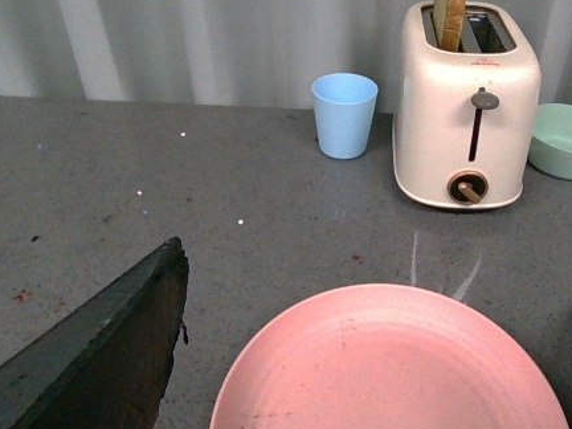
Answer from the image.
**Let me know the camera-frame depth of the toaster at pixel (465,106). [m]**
0.484 metres

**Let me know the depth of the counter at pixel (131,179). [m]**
0.593 metres

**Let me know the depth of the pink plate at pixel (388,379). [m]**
0.392 metres

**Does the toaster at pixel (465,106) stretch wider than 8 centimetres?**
yes

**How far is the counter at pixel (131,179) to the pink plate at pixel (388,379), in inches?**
14.5 inches

